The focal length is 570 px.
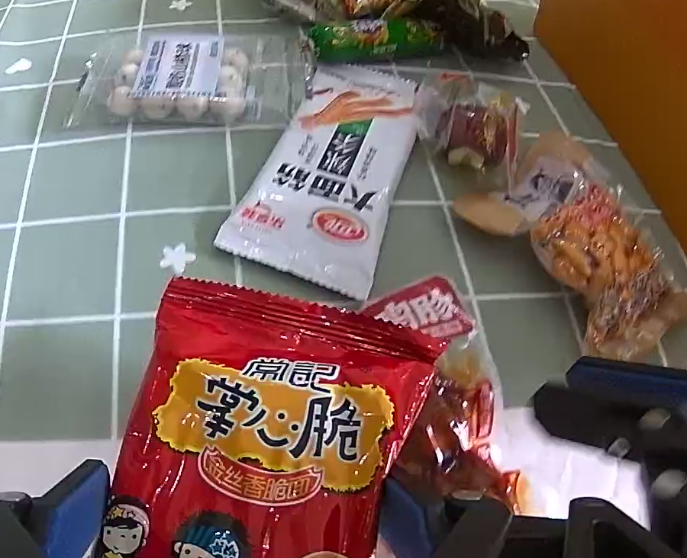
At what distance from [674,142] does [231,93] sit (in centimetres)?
23.7

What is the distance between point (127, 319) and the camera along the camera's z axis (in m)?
0.205

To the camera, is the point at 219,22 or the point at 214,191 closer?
the point at 214,191

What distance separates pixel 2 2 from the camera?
1.035ft

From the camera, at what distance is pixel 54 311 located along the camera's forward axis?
20.1cm

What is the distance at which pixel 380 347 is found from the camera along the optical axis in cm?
15.7

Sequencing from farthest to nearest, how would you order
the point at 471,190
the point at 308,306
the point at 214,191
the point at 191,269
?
the point at 471,190
the point at 214,191
the point at 191,269
the point at 308,306

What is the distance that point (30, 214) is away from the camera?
0.224 m

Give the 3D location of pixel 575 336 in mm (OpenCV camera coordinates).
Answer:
(103, 23, 235)

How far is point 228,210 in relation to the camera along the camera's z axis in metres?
0.240

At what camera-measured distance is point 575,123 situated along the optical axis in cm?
31.7

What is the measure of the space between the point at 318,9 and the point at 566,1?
0.164 meters

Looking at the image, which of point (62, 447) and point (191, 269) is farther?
point (191, 269)

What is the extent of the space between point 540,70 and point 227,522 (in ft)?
1.089

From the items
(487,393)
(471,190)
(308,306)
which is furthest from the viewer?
(471,190)

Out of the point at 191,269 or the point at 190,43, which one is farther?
the point at 190,43

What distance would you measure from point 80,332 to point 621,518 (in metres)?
0.189

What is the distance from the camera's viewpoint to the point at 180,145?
0.257m

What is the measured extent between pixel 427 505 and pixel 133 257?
161mm

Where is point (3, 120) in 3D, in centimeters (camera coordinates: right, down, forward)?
(-17.3, -8.9, 25.2)

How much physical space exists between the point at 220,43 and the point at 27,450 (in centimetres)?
21.7

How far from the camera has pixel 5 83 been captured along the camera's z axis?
268 mm

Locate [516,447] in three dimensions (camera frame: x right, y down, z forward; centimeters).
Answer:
(6.8, 6.2, 20.4)
